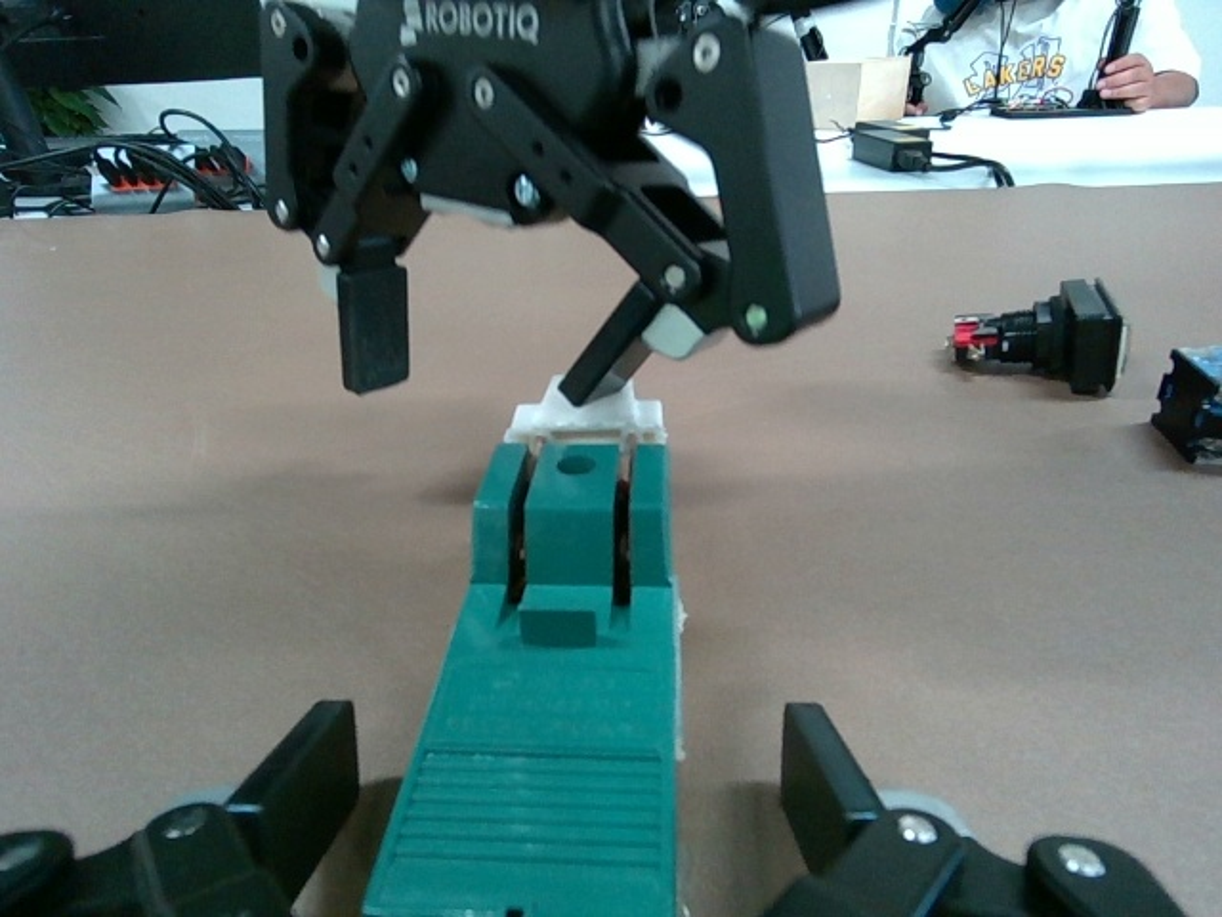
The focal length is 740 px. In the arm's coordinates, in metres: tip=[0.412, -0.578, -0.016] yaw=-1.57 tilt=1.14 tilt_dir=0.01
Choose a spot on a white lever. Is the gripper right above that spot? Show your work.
White lever: at (592, 405)
Going straight down, the gripper lands at: (570, 746)
Offset right in the image ≈ 0.005 m
Offset up in the image ≈ 0.071 m
Image right, in the arm's axes = (cos(yaw), sin(yaw)) = (cos(-1.57), sin(-1.57)) = (0.001, -1.000)
Image up, in the arm's axes = (-sin(yaw), cos(yaw)) = (1.000, 0.001)
Move = offset right * image right + offset up * image up = 0.005 * (0.001, -1.000) + 0.071 * (1.000, 0.001) = (0.071, -0.005) m
Goal = tip + move = (0.412, -0.578) + (0.071, -0.005) = (0.483, -0.583) m
Length of the move = sqrt(0.071^2 + (-0.005)^2) = 0.071 m
Lined up (within 0.02 m)? 0.071 >= 0.02, so no
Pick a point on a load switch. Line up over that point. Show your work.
Load switch: at (554, 726)
Going straight down, the gripper lands at: (570, 746)
Offset right in the image ≈ 0.001 m
Offset up in the image ≈ -0.026 m (measured parallel to the ground, though from here the point appears above the landing spot)
Image right, in the arm's axes = (cos(yaw), sin(yaw)) = (cos(-1.57), sin(-1.57)) = (0.001, -1.000)
Image up, in the arm's axes = (-sin(yaw), cos(yaw)) = (1.000, 0.001)
Move = offset right * image right + offset up * image up = 0.001 * (0.001, -1.000) + (-0.026) * (1.000, 0.001) = (-0.026, -0.001) m
Goal = tip + move = (0.412, -0.578) + (-0.026, -0.001) = (0.386, -0.579) m
Length of the move = sqrt((-0.026)^2 + (-0.001)^2) = 0.026 m
Lined up before the move (within 0.02 m)? 0.026 >= 0.02, so no
